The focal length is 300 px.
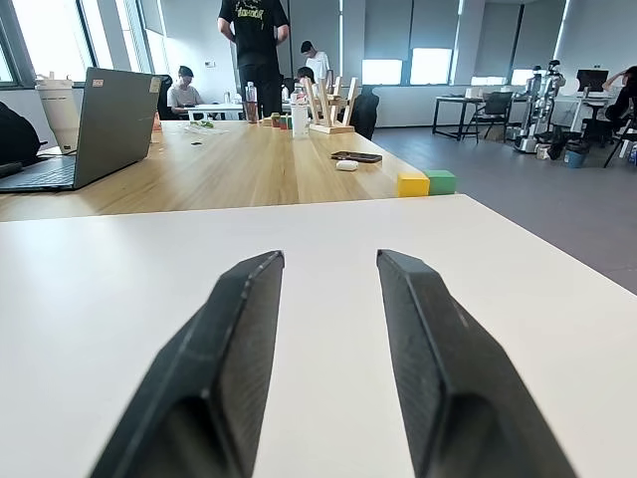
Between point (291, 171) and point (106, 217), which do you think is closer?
point (106, 217)

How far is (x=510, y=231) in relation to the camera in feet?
1.248

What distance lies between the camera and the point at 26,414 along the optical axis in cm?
17.7

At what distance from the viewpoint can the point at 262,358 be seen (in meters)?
0.074

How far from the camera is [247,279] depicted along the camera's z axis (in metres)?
0.072

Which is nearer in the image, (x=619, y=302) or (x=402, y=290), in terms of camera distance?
(x=402, y=290)

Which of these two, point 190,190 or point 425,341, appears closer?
point 425,341

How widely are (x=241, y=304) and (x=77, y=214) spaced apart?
546mm

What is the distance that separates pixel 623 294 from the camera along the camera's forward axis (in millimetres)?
267

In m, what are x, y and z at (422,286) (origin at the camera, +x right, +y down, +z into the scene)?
(0.023, 0.008, 0.070)

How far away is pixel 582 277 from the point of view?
0.290m

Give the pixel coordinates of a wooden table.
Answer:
(250, 164)

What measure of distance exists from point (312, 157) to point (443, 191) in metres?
0.438

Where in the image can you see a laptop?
(101, 123)

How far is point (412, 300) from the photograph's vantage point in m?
0.067

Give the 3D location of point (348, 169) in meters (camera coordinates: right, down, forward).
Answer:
(0.063, -0.195, 0.719)

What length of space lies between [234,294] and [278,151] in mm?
930

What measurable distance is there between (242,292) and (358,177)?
2.033 feet

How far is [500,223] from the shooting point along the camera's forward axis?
15.91 inches
